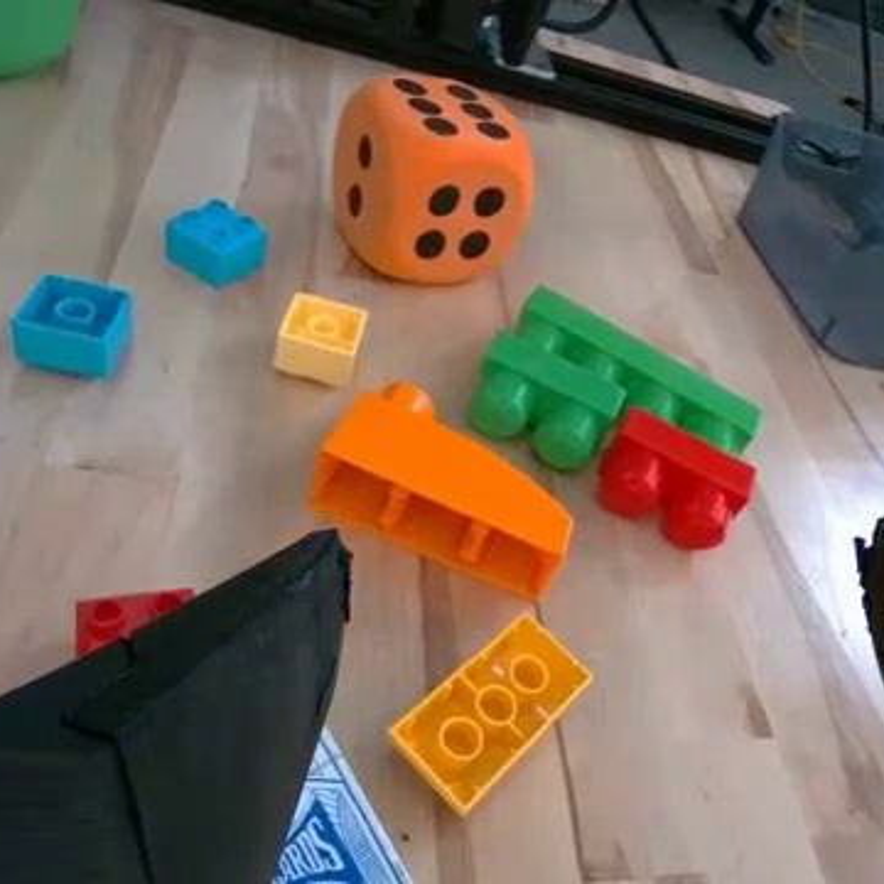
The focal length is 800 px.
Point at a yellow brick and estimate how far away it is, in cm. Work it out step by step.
Pixel: (492, 710)
Edge pixels: (455, 672), (529, 750)
Span in the image = sqrt((529 - 455)**2 + (750 - 672)**2) = 108 px
Actual span ~ 3.3 cm
Distance from the camera = focal length * actual span / span in the image = 800 * 3.3 / 108 = 24.4 cm
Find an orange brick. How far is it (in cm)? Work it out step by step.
Pixel: (440, 494)
Edge pixels: (327, 436), (569, 532)
Span in the image = sqrt((569 - 327)**2 + (532 - 436)**2) = 260 px
Actual span ~ 9.3 cm
Distance from the camera = focal length * actual span / span in the image = 800 * 9.3 / 260 = 28.6 cm
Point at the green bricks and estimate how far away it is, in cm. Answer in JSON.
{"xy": [607, 384], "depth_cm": 35.9}
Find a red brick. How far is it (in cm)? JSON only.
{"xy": [678, 480], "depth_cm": 34.4}
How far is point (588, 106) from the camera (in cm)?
65.4
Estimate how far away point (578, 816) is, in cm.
25.3
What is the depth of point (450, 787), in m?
0.225
